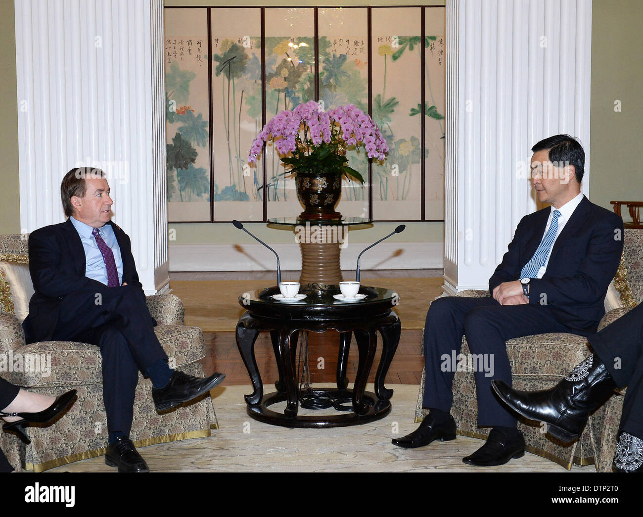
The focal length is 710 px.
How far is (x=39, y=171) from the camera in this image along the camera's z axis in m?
4.60

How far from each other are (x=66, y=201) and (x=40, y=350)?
28.7 inches

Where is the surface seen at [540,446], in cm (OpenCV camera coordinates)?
(83, 72, 270)

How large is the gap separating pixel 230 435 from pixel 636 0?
648cm

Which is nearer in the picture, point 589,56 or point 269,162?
point 589,56

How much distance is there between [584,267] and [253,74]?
20.1ft

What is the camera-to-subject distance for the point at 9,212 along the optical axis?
6.26 m

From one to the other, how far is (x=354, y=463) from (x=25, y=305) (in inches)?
60.4

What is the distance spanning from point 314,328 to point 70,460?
106cm

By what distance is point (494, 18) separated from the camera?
4.55 metres

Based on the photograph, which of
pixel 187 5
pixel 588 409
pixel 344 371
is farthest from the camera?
pixel 187 5

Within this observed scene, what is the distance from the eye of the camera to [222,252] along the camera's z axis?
8.41 metres

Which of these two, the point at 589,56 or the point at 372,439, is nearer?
the point at 372,439

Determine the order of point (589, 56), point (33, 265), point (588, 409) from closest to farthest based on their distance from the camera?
point (588, 409) → point (33, 265) → point (589, 56)

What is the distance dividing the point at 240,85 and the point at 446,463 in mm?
6431

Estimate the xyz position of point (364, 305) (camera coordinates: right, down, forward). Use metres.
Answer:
(0.18, 0.19, 2.98)

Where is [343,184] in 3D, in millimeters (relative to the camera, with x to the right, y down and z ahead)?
(250, -863, 8273)

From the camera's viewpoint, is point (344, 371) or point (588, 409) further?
point (344, 371)

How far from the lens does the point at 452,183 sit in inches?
189

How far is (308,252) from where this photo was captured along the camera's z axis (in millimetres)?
5449

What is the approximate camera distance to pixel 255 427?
309 cm

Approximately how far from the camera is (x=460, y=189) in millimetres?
4652

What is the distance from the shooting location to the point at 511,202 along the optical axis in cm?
464
